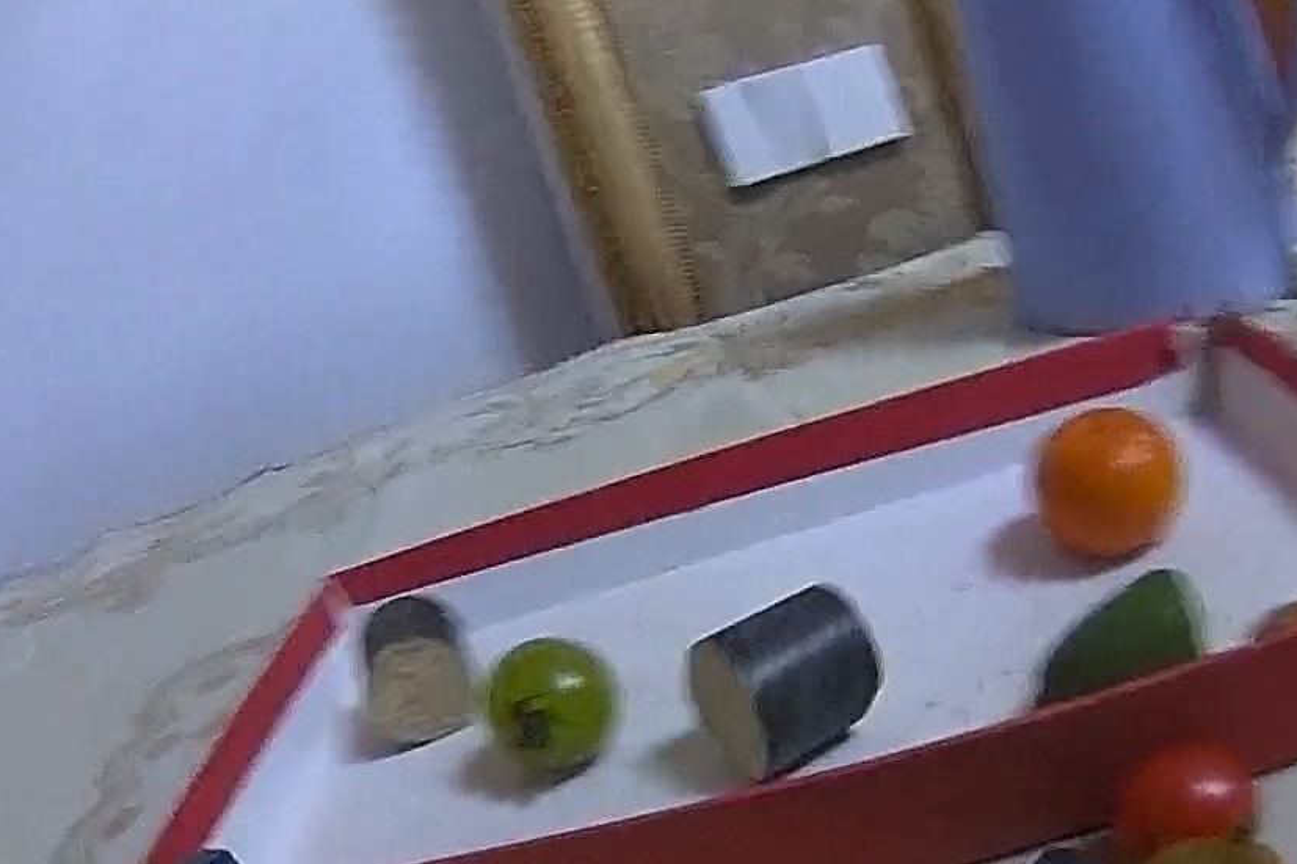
**Is the green fruit at 548,698 thinner than 0.5 inches across? Yes or no?**
no

**which way does the orange fruit at 1106,480 need to move to get to the green fruit at 548,698? left or right?**
left

**Moving the green fruit at 548,698 horizontally to reach the blue kettle: right or left?**
right

**To be placed on the blue kettle, does the green fruit at 548,698 have to go down or up in the frame?**
up

**is the blue kettle closer to the camera than the orange fruit at 1106,480 or farther? one word please**
farther

**Relative to the camera, is the green fruit at 548,698 closer or farther than the blue kettle?**
closer

